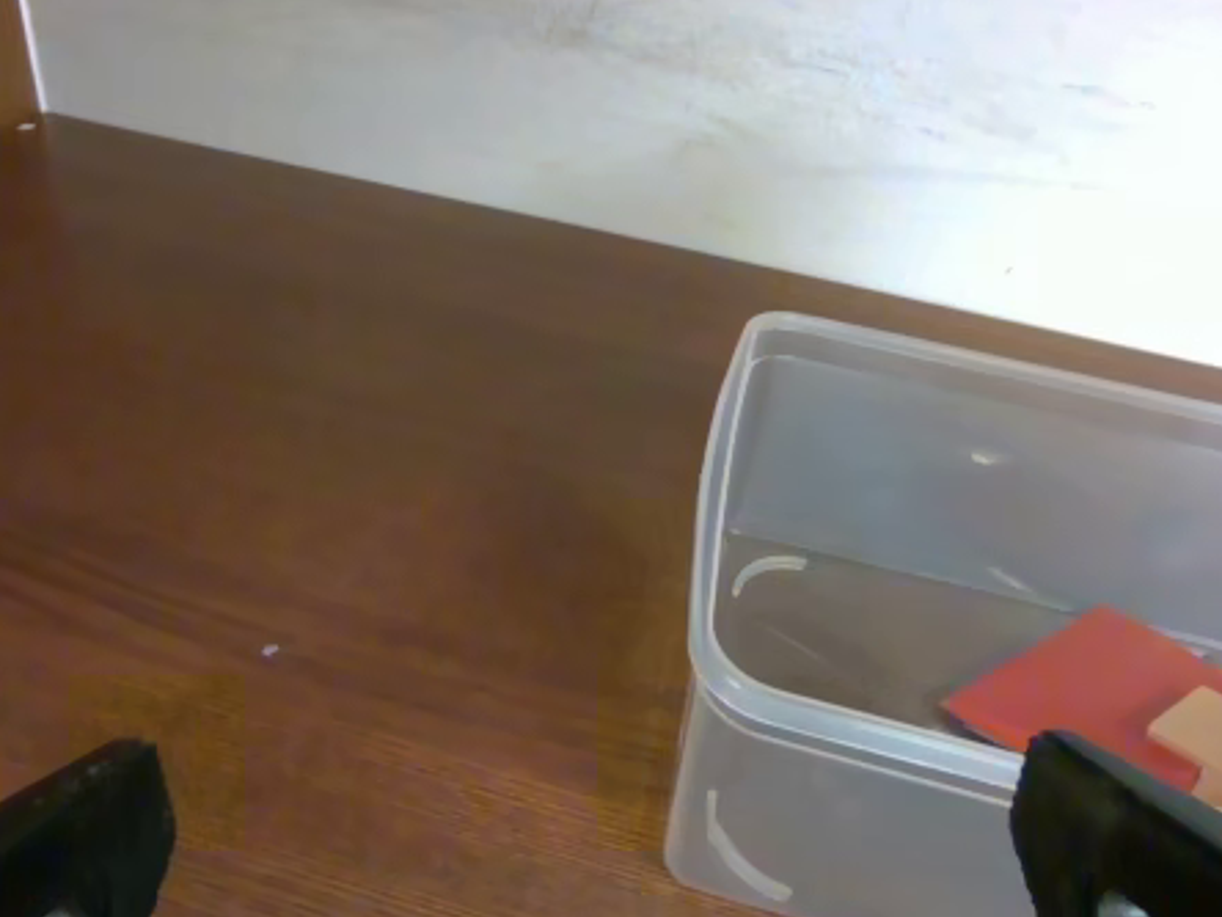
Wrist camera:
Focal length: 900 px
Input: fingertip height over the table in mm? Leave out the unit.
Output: 160
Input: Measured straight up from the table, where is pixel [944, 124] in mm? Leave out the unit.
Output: 112
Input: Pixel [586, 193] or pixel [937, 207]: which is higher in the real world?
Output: pixel [937, 207]
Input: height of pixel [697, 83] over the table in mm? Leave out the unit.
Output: 108
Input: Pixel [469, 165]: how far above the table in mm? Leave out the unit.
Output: 26
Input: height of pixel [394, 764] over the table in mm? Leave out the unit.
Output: 0
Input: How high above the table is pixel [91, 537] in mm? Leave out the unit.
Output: 0
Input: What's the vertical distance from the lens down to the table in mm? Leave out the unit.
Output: 244
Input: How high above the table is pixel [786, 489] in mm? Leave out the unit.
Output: 28
